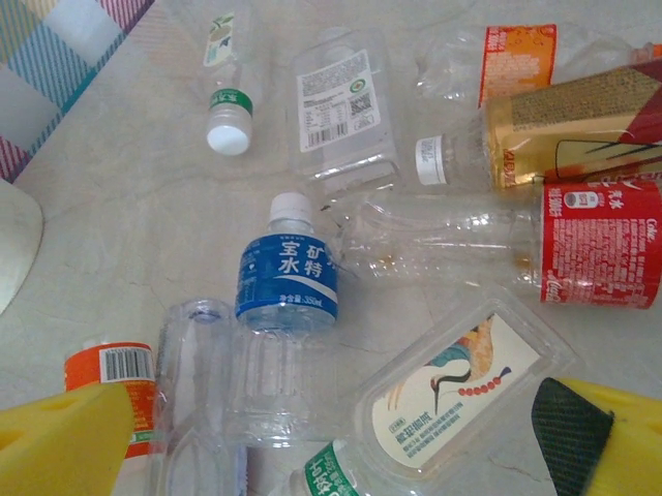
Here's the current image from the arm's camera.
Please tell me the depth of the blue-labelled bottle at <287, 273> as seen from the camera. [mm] 236mm
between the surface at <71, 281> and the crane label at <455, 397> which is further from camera the surface at <71, 281>
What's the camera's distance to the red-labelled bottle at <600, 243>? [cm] 17.8cm
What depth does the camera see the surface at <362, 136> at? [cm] 27.1cm
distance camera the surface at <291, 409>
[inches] 8.8in
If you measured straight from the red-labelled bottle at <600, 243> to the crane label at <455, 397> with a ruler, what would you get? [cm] 9.3cm
